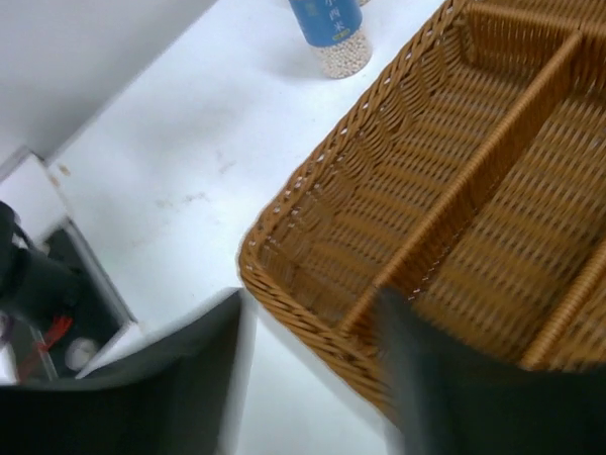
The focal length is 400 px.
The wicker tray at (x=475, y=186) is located 16 centimetres from the end effector's fingertips.
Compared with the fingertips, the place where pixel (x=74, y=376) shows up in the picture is lower.
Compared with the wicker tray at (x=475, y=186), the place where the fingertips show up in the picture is lower.
